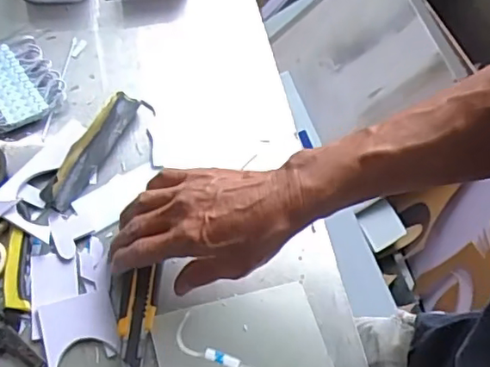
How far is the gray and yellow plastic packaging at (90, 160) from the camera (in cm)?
54.1
